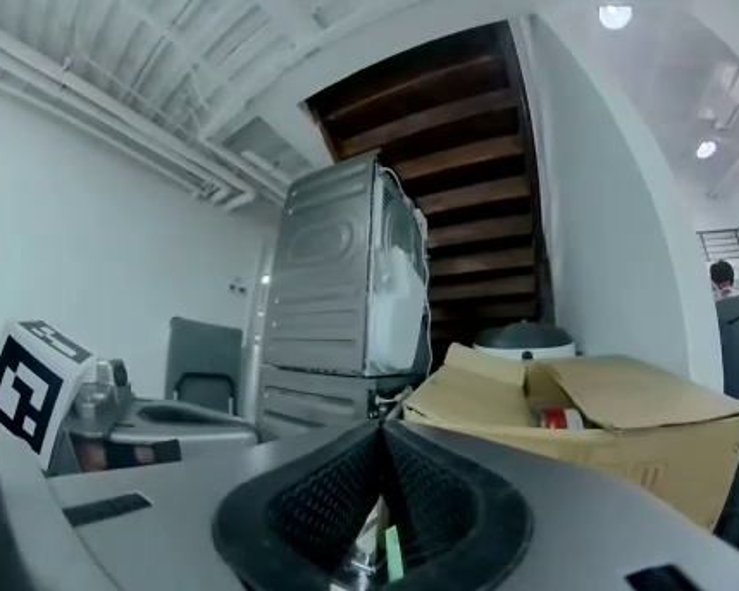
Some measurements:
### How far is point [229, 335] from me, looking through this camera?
209.3 centimeters

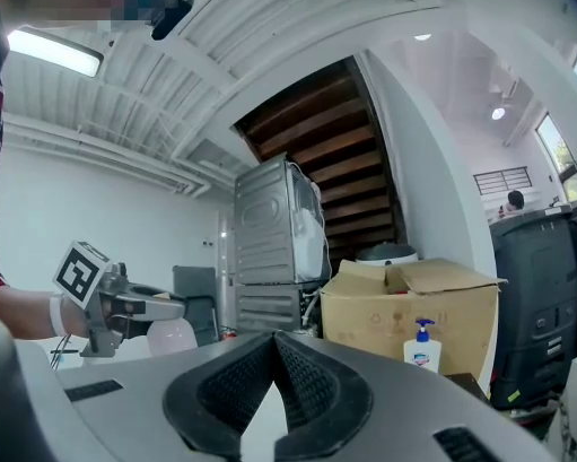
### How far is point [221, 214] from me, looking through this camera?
285.0 centimeters

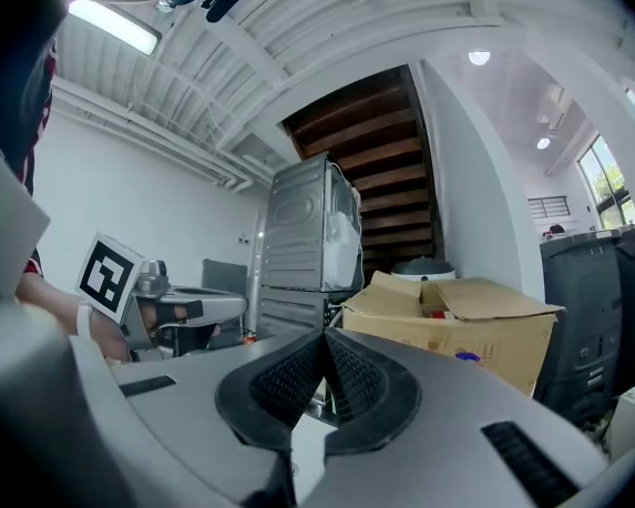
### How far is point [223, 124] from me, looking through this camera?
145.4 centimeters

